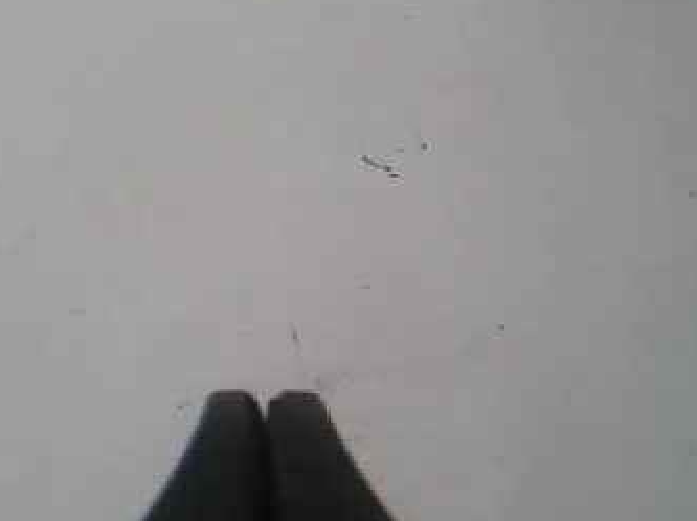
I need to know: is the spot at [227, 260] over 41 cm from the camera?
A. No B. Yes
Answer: A.
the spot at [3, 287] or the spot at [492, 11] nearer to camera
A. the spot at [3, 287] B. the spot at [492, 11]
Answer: A.
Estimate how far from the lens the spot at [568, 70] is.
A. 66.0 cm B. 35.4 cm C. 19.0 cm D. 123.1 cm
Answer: B.
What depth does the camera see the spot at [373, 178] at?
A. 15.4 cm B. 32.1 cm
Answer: B.
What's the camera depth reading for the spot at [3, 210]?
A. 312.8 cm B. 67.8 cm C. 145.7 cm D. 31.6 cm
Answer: D.
